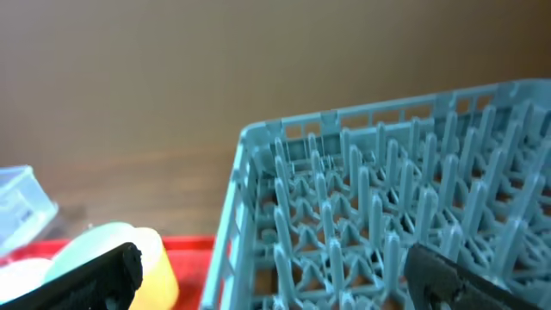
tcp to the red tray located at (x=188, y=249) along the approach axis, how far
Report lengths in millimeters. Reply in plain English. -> Counting only the direction the gripper points, the red tray located at (x=188, y=249) is ahead of the jaw tips by 238mm.
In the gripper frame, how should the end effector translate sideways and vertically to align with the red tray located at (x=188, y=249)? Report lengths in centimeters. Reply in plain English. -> The in-plane displacement from the gripper axis to the red tray located at (x=188, y=249) amounts to 12.5cm to the left and 22.3cm down.
